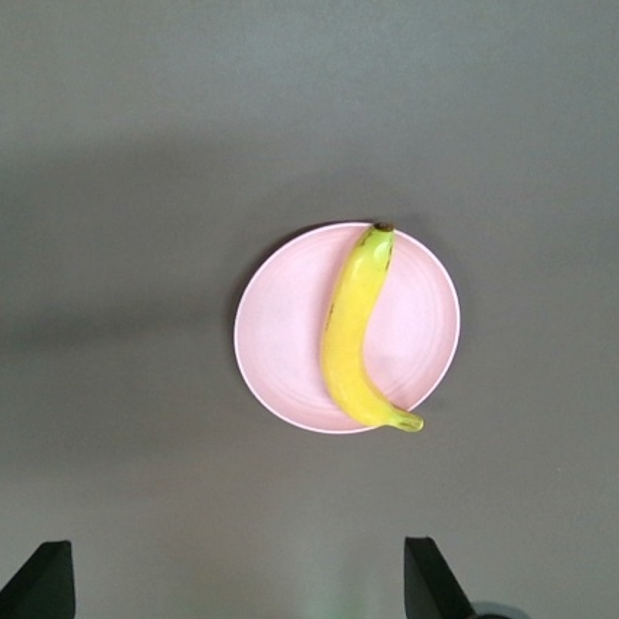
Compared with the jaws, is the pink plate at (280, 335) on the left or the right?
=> Right.
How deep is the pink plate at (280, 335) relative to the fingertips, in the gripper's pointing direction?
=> 13.5in.
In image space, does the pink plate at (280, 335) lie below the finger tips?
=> No.
